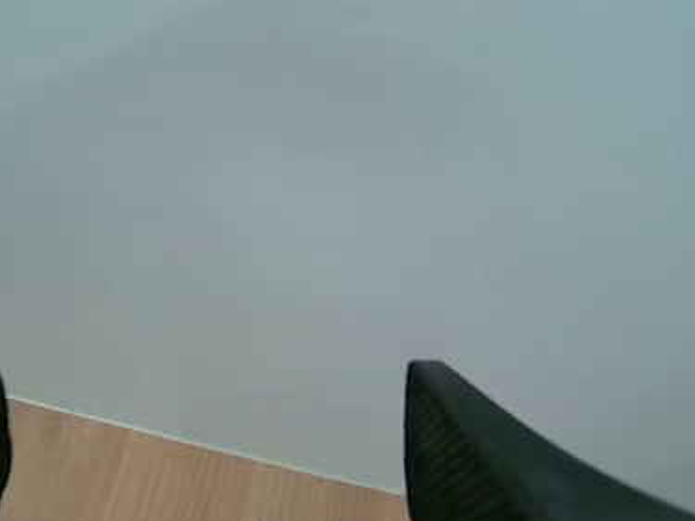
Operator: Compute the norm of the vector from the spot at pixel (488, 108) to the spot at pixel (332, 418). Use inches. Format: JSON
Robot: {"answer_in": 8.6}
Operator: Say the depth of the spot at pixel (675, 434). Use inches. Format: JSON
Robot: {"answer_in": 15.4}
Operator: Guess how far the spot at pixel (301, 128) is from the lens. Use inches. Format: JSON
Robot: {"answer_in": 11.6}
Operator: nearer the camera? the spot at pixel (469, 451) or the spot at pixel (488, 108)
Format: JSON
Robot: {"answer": "spot at pixel (469, 451)"}
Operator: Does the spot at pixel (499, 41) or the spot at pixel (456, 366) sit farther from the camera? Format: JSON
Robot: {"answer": "spot at pixel (456, 366)"}
